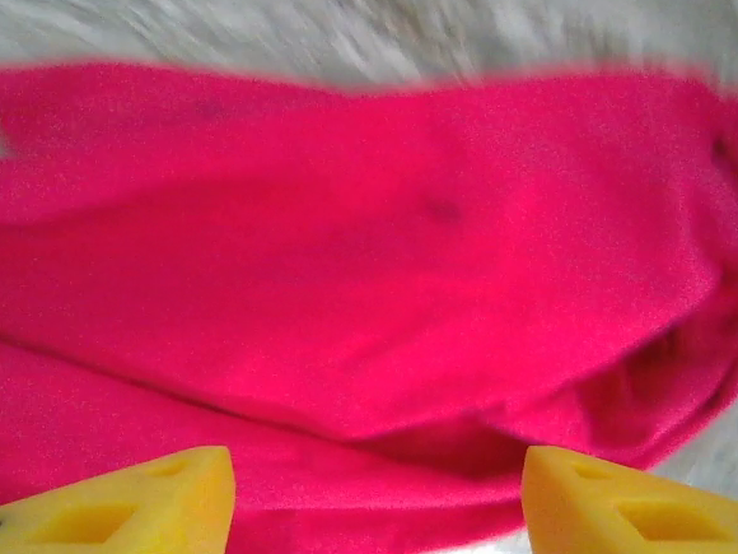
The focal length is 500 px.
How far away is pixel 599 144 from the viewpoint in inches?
11.82

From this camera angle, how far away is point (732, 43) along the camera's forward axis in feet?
1.306

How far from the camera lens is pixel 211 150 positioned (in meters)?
0.208

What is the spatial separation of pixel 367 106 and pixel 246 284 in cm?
11.0

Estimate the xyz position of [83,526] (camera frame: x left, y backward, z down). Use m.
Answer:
(0.041, -0.071, 0.036)

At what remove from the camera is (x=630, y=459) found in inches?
9.32

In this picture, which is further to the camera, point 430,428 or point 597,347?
point 597,347

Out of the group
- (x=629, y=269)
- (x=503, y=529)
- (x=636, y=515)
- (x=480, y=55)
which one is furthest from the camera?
(x=480, y=55)

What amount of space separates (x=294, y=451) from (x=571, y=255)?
16.5cm

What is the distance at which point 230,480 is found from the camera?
0.308 feet

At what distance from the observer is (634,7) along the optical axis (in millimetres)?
362

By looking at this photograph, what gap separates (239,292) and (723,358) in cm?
25.8

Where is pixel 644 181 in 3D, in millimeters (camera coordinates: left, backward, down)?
(-165, -298, -57)

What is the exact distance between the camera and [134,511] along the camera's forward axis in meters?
0.068

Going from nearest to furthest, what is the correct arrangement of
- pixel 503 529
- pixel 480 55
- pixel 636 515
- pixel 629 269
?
pixel 636 515, pixel 503 529, pixel 629 269, pixel 480 55

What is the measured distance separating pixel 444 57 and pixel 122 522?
0.285 metres

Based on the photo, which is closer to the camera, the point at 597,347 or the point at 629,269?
the point at 597,347

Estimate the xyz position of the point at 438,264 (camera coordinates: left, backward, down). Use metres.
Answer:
(-0.031, -0.224, -0.006)

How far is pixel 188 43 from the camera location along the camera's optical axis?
0.773 ft

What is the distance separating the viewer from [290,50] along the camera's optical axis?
255 millimetres

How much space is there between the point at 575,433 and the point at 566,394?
1.8 cm

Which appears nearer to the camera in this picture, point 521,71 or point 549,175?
point 549,175
